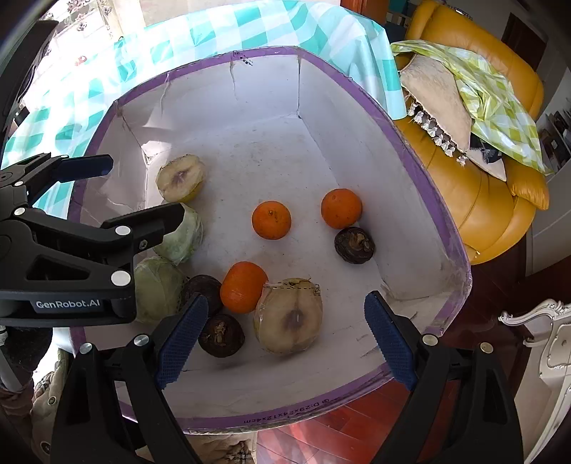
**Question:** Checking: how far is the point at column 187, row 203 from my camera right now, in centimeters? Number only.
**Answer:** 24.0

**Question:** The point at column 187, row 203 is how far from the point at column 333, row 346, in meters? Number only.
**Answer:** 0.216

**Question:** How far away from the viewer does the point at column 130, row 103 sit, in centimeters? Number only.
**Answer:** 17.9

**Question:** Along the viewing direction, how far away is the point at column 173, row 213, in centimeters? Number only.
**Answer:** 11.0

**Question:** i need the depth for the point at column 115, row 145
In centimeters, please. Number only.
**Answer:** 17.6

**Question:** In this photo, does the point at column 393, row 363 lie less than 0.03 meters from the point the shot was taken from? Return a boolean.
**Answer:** false

